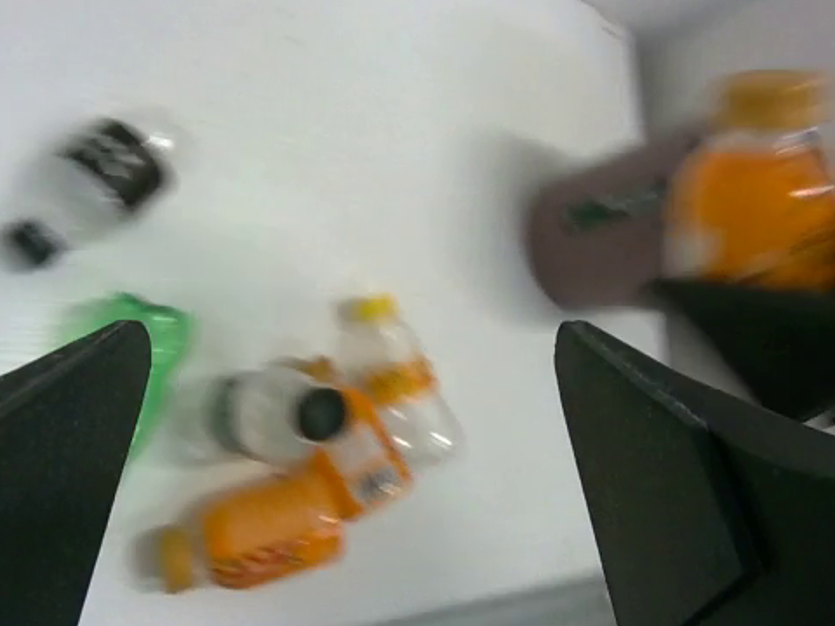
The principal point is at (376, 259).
Operator: Using the camera's axis convention (x right, y down, z forward), give the vector in m that goes from the gripper's fingertips to the green bottle.
Robot: (-0.123, 0.024, 0.273)
